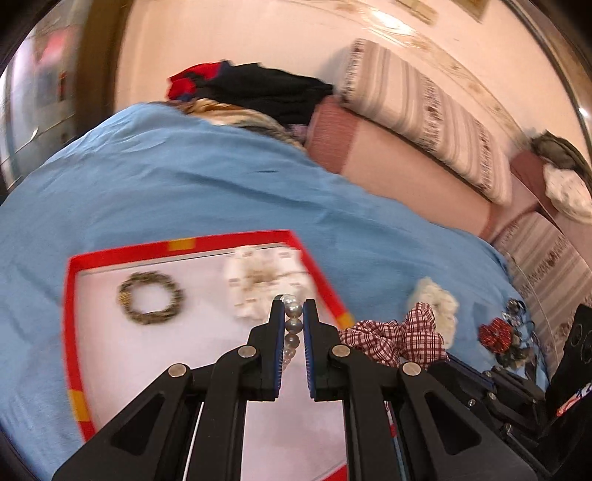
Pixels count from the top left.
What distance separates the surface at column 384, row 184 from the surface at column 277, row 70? 49.9 cm
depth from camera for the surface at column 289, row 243 28.5 cm
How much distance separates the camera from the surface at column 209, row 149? 40.0 cm
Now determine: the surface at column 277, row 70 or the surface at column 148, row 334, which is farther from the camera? the surface at column 277, row 70
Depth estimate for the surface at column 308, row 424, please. 15.5 cm
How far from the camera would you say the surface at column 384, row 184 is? 58.5 cm
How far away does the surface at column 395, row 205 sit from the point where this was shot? 56.8 cm
